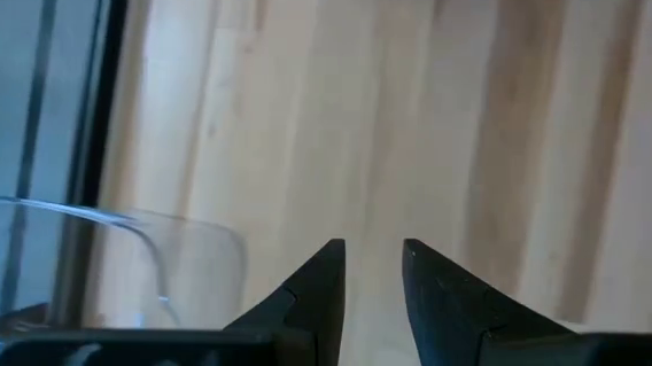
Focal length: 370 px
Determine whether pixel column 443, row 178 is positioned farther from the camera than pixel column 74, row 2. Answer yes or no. No.
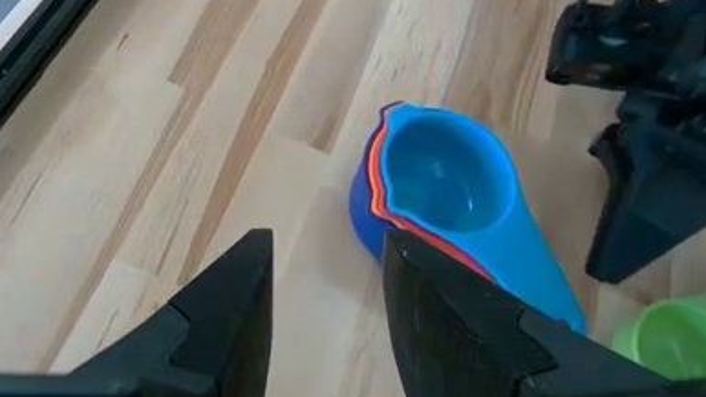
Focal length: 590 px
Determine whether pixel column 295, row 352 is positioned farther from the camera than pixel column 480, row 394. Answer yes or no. Yes.
